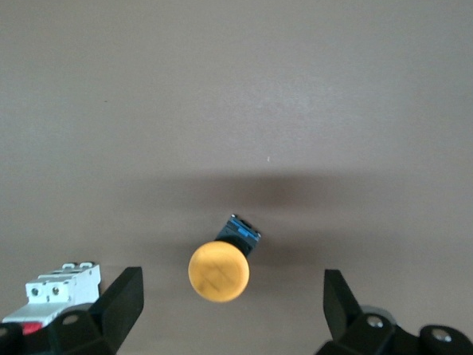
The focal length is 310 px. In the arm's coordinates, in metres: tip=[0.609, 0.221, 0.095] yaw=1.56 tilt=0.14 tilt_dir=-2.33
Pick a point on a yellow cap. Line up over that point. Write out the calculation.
Yellow cap: pixel (219, 270)
Going straight down, the gripper lands at: (244, 257)
Error right in the image ≈ -0.016 m
Error up in the image ≈ -0.007 m
Image right, in the arm's axes = (cos(yaw), sin(yaw)) = (cos(1.56), sin(1.56)) = (0.011, 1.000)
Image up, in the arm's axes = (-sin(yaw), cos(yaw)) = (-1.000, 0.011)
Move = error right × image right + error up × image up = -0.016 × (0.011, 1.000) + (-0.007) × (-1.000, 0.011) = (0.007, -0.016) m
New position = tip + move = (0.609, 0.221) + (0.007, -0.016) = (0.616, 0.205) m
Distance to move = √(0.007² + (-0.016)²) = 0.017 m
Lined up already (within 0.02 m)? 0.017 < 0.02, so yes
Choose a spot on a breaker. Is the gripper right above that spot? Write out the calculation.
Breaker: pixel (56, 287)
Going straight down, the gripper lands at: (244, 257)
Error right in the image ≈ -0.154 m
Error up in the image ≈ -0.038 m
Image right, in the arm's axes = (cos(yaw), sin(yaw)) = (cos(1.56), sin(1.56)) = (0.011, 1.000)
Image up, in the arm's axes = (-sin(yaw), cos(yaw)) = (-1.000, 0.011)
Move = error right × image right + error up × image up = -0.154 × (0.011, 1.000) + (-0.038) × (-1.000, 0.011) = (0.036, -0.154) m
New position = tip + move = (0.609, 0.221) + (0.036, -0.154) = (0.645, 0.067) m
Distance to move = √(0.036² + (-0.154)²) = 0.158 m
Lined up (within 0.02 m)? 0.158 ≥ 0.02, so no
